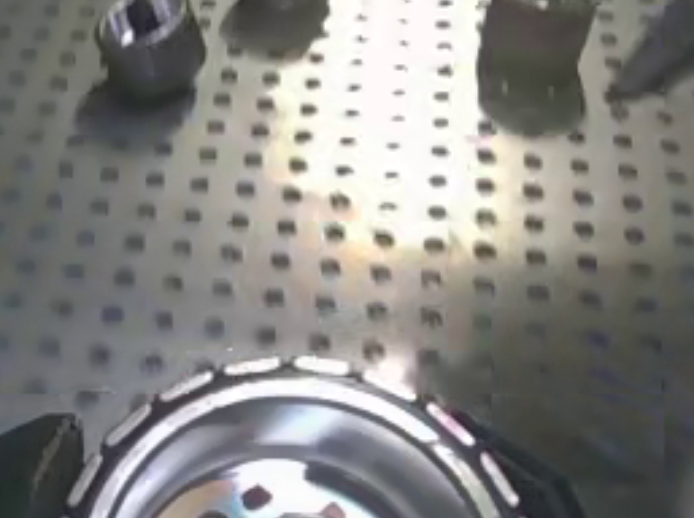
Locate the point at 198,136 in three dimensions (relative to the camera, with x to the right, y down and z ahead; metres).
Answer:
(-0.050, -0.041, 0.357)

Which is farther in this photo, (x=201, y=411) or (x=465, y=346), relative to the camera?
(x=465, y=346)

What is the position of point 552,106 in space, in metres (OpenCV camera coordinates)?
(0.066, -0.050, 0.375)

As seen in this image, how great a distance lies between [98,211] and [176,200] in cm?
2.5

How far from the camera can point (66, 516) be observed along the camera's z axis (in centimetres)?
8.4

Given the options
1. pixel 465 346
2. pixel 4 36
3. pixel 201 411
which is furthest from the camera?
pixel 4 36

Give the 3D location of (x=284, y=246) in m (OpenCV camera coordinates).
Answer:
(-0.019, -0.003, 0.322)

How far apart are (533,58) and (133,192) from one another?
5.82 inches

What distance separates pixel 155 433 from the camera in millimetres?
85

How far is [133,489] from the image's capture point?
8.3cm

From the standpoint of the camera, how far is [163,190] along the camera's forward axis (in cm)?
33.7

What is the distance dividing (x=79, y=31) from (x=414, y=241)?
0.531 feet

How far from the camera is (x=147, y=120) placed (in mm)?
362

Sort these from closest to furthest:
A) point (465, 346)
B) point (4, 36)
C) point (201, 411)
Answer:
point (201, 411), point (465, 346), point (4, 36)

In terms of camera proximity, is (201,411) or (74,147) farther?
(74,147)

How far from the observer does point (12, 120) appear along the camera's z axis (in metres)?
0.36

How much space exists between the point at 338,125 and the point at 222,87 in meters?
0.04

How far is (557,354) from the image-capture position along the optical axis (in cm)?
29.6

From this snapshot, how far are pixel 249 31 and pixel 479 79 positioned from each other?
0.280ft

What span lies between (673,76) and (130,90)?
0.18 m

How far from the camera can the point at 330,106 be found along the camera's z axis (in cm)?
37.2

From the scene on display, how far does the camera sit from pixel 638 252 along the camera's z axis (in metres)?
0.33
